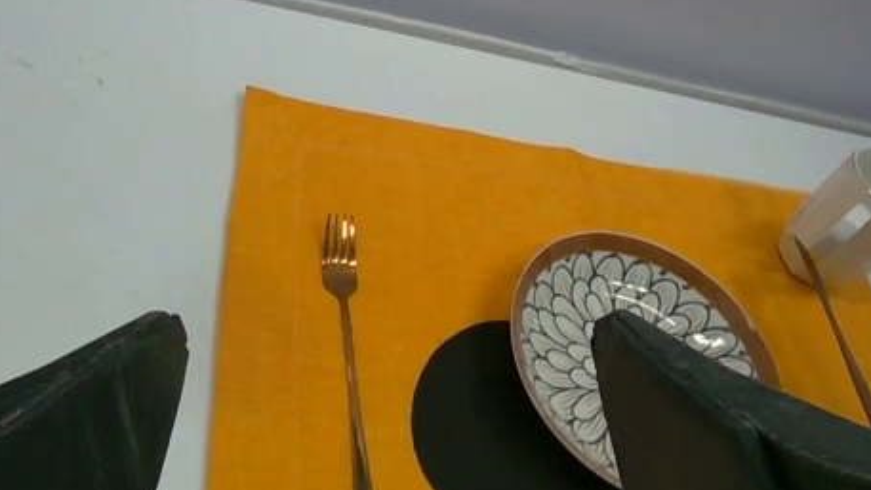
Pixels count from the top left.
[request] How far is the plate at column 589, row 275 laterally from where the fingertips are? Roughly is fine. Tell me briefly.
[reply] Close to 13 cm right.
[request] is the gripper right of the fork at column 340, row 256
[reply] Yep.
